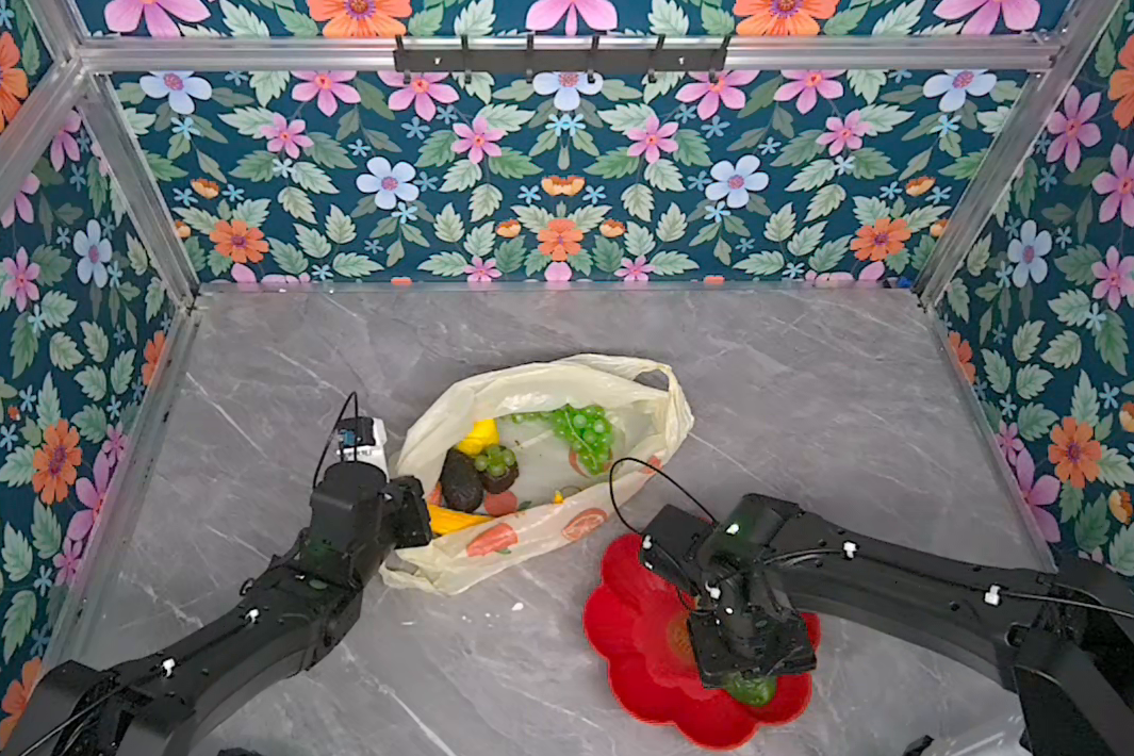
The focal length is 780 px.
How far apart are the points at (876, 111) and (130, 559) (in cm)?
111.7
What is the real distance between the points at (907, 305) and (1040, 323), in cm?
22.2
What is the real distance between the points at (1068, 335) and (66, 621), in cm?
128.8
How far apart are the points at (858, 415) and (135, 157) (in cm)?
106.1
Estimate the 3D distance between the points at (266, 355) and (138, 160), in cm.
31.8
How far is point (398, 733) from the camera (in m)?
0.83
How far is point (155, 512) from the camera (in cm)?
99.0
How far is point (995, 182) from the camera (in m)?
1.09
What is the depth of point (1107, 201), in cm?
90.6
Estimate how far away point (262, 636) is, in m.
0.57
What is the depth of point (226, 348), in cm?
116.7
